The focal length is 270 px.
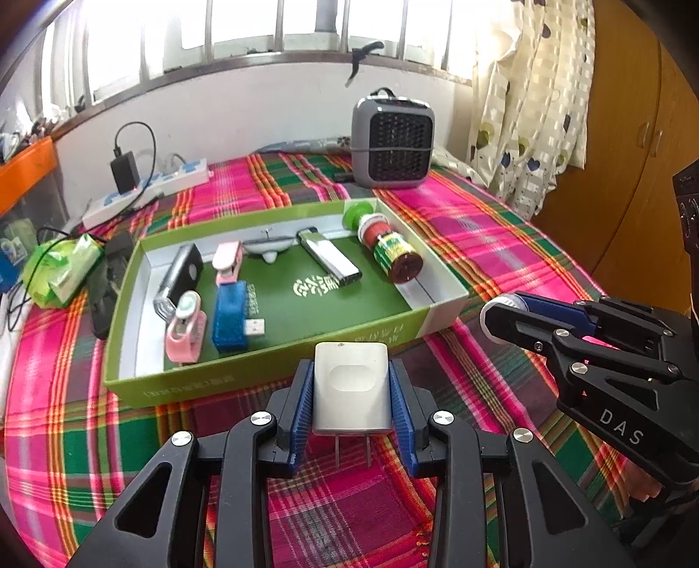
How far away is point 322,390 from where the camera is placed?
0.331ft

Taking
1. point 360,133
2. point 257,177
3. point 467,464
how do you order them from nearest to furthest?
point 467,464 < point 360,133 < point 257,177

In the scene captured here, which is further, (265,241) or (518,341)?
(265,241)

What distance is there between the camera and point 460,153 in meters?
0.648

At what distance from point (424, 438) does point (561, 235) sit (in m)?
1.041

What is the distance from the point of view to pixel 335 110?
1.543 ft

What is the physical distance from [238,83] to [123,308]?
0.470 m

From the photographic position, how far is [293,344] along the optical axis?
132 millimetres

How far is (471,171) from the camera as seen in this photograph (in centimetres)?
50.2

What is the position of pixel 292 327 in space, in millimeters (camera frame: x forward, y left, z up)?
(180, 39, -21)

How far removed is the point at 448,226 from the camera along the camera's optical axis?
0.295 metres

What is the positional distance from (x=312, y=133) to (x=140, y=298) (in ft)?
1.572

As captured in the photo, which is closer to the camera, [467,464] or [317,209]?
[467,464]

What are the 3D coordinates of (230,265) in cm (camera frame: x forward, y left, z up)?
(18.3, 8.7, 2.3)

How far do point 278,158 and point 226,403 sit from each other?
43.9cm

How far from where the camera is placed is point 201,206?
12.01 inches

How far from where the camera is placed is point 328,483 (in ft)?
0.386

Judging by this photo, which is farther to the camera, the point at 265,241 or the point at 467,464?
the point at 265,241

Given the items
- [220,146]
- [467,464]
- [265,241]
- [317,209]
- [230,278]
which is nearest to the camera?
[467,464]

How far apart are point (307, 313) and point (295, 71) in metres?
0.497

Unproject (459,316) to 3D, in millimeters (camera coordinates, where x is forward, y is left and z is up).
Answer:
(201, -88, -15)

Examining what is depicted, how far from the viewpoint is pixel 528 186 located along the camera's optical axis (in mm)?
693

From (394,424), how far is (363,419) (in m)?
0.013
